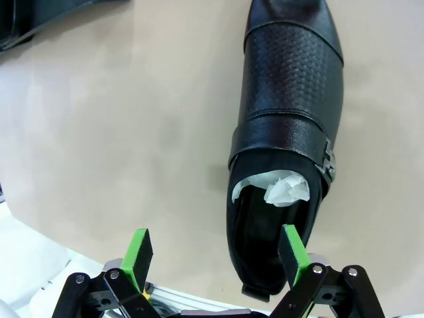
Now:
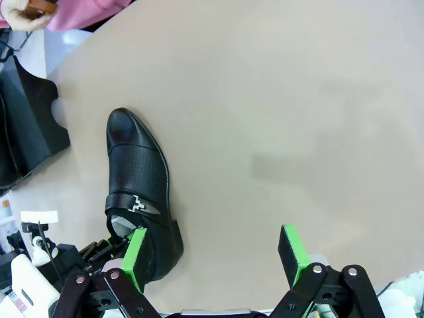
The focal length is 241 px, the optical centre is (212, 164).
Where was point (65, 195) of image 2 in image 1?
[83, 82]
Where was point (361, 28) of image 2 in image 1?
out of view
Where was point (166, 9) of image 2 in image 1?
out of view
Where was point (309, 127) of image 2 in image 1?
out of view
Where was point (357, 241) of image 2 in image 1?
out of view
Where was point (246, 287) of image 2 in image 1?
hidden
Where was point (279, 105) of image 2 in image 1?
out of view
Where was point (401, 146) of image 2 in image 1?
out of view
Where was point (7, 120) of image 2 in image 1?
out of view
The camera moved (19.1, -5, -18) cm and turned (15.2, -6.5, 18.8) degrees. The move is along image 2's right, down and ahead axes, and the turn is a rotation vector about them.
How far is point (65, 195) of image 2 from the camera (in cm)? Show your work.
In image 1: (83, 82)
Lens distortion: too large to triangulate
Estimated depth ~ 48.5 cm
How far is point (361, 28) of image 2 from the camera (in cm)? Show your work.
In image 1: out of view, so can't triangulate
Estimated depth ~ 24.5 cm
